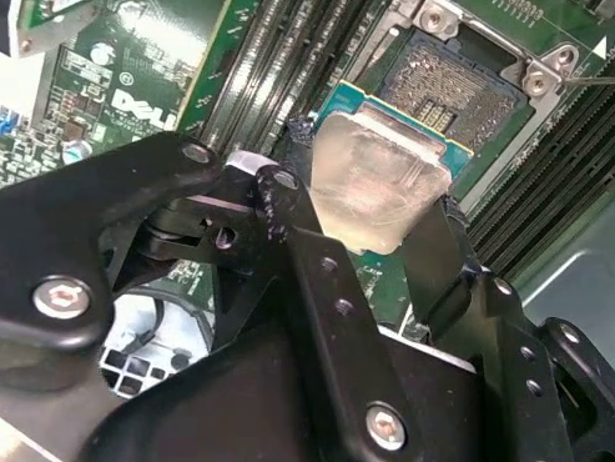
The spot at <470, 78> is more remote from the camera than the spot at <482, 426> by 0.097 m.
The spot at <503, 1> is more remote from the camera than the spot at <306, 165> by 0.034 m.
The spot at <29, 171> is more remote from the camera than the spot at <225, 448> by 0.159 m.
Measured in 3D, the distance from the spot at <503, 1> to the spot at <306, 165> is 0.098 m.
